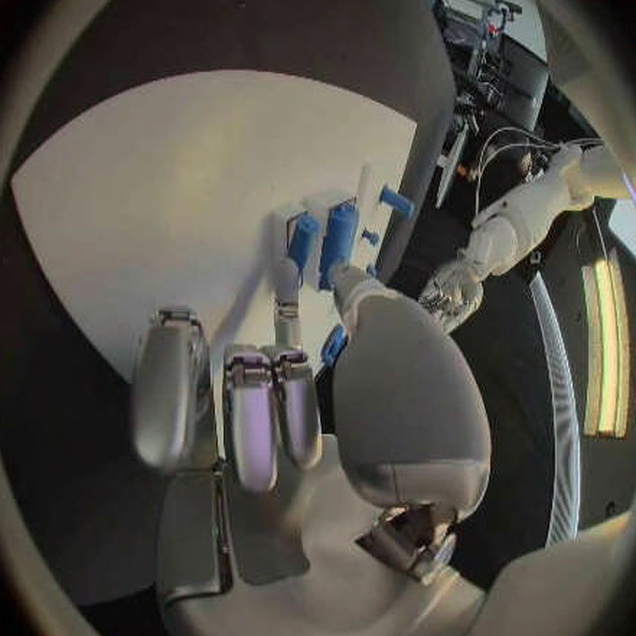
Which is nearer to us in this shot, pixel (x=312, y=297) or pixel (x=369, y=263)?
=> Pixel (x=312, y=297)
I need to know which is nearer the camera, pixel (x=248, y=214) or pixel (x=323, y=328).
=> Pixel (x=248, y=214)
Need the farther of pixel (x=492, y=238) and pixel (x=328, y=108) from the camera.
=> Pixel (x=492, y=238)
